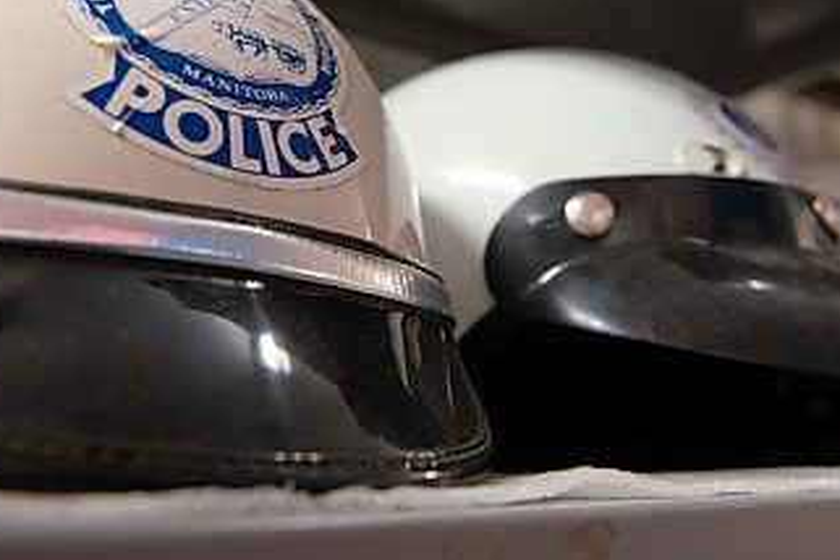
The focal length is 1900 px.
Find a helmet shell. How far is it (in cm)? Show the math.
Position in the image: (553, 140)
Opposite edges: (417, 166), (741, 113)
Apparent span = √((741 - 417)² + (166 - 113)²) = 328 px
Actual span ≈ 14.3 cm
Distance from the camera = focal length × actual span / apparent span = 1900 × 14.3 / 328 = 82.8 cm
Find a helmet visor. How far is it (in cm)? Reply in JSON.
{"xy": [713, 281], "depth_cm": 75.6}
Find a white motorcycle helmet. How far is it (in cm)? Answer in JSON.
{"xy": [637, 223], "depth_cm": 78.6}
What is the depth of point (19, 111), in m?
0.58
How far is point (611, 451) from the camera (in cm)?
80.4
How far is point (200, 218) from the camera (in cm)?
58.4
